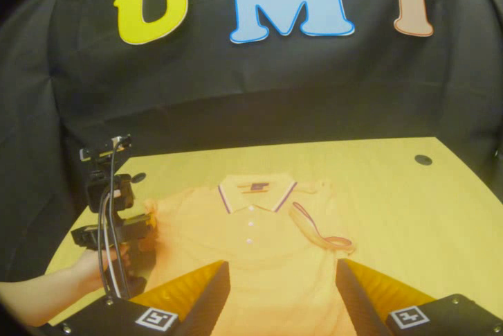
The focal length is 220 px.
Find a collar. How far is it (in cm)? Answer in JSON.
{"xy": [277, 183], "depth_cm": 48.8}
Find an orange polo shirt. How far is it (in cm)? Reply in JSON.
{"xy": [261, 222], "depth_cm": 40.0}
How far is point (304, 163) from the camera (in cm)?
57.2
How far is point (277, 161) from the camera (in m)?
0.592
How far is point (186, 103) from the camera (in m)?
0.620
